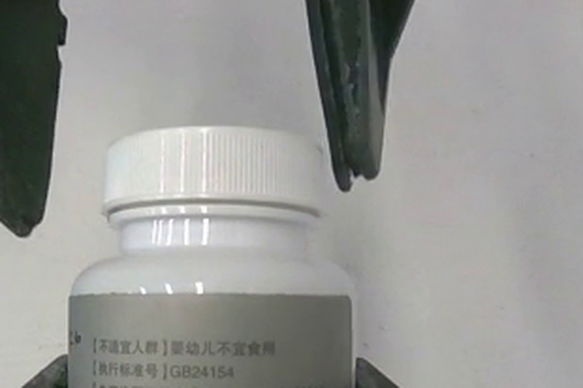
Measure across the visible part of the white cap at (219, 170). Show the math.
Real size ≈ 3.5 cm
Opposite edges: (106, 170), (320, 170)
Size in the image = 320 − 106 = 214 px
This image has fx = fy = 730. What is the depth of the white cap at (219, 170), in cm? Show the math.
Distance = focal length × real size / size in the image = 730 × 3.5 / 214 = 11.9 cm
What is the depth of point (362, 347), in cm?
34.3
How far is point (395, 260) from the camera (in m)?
0.363
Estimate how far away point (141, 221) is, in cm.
11.6
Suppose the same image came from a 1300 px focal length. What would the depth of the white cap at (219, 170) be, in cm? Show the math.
Distance = focal length × real size / size in the image = 1300 × 3.5 / 214 = 21.3 cm
